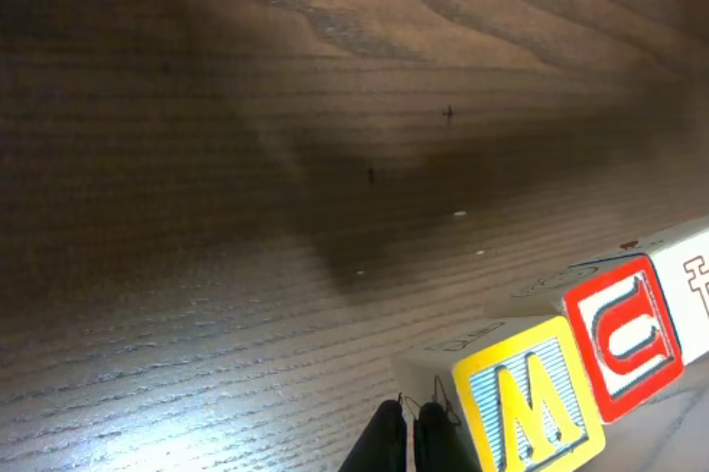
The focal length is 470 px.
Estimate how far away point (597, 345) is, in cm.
10.0
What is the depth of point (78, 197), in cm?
11.2
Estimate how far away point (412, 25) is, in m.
0.158
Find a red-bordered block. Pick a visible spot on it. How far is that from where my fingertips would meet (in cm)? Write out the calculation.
Where the fingertips would meet: pixel (409, 426), depth: about 9.5 cm
Red-bordered block: pixel (617, 305), depth: about 10.4 cm
Forward = object depth - fingertip depth = 10.4 - 9.5 = 0.9 cm
Right of the fingertips: about 4.6 cm
Down from the fingertips: about -2.4 cm
Straight-line distance = sqrt(forward^2 + right^2 + down^2) = sqrt(0.9^2 + 4.6^2 + (-2.4)^2) = 5.3 cm
